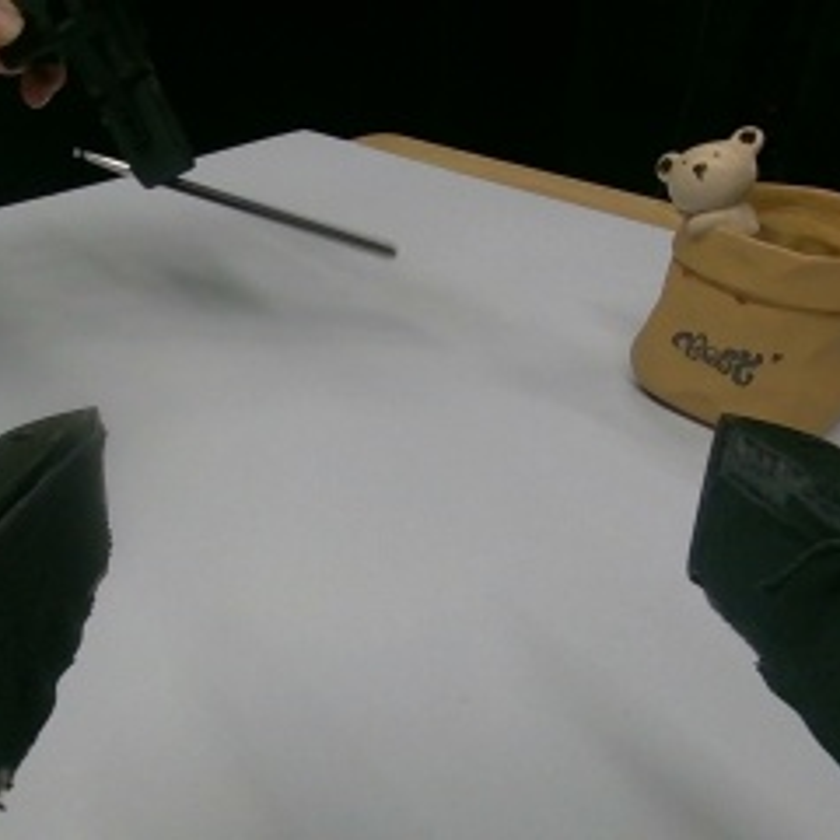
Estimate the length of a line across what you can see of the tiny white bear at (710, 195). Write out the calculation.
True span ≈ 3.0 cm
Edge pixels: (710, 141), (710, 229)
Apparent span = 229 − 141 = 88 px
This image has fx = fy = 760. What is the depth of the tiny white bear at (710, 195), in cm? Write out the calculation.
Distance = focal length × true span ÷ apparent span = 760 × 3.0 ÷ 88 = 25.9 cm
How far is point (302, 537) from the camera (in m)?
0.262
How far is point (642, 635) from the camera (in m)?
0.218
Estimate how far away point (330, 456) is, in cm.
29.9
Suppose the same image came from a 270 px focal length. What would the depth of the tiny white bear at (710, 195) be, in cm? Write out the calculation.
Distance = focal length × true span ÷ apparent span = 270 × 3.0 ÷ 88 = 9.2 cm
